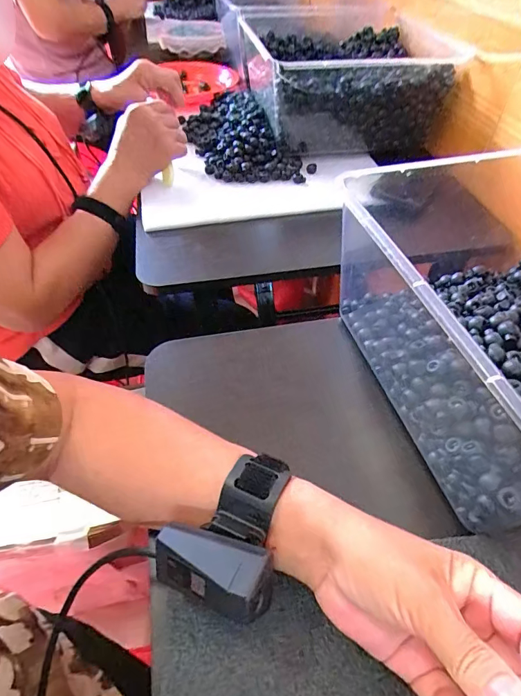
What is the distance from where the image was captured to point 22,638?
0.346 m

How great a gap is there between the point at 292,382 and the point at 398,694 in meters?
0.230

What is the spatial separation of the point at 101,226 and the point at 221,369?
31.9cm

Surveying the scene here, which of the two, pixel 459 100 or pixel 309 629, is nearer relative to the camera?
pixel 309 629

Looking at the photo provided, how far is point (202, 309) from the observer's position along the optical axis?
647mm

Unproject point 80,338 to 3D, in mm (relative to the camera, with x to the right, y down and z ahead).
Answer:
(-295, -16, 675)

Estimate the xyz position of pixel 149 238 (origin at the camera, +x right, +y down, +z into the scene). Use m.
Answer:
(-0.147, -0.145, 0.547)

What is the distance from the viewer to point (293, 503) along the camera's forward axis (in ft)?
0.811

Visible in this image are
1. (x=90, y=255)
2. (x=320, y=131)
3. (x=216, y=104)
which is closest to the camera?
(x=90, y=255)

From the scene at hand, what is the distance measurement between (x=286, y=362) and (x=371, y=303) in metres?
0.116

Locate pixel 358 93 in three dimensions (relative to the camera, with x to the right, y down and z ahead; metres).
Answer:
(0.146, -0.380, 0.612)

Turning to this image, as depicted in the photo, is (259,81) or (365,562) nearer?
(365,562)

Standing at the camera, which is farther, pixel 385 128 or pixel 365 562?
pixel 385 128

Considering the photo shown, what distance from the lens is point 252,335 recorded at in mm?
425

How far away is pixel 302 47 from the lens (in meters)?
0.787

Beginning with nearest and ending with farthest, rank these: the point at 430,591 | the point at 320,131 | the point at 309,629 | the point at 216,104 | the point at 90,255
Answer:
the point at 430,591, the point at 309,629, the point at 90,255, the point at 320,131, the point at 216,104

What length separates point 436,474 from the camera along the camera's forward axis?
1.046 ft

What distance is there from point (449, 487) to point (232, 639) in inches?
7.28

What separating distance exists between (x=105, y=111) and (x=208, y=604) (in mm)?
837

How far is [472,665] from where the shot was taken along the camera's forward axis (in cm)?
18.0

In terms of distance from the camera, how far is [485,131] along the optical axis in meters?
0.590

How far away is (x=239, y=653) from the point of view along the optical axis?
246mm

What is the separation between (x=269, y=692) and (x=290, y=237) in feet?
1.587
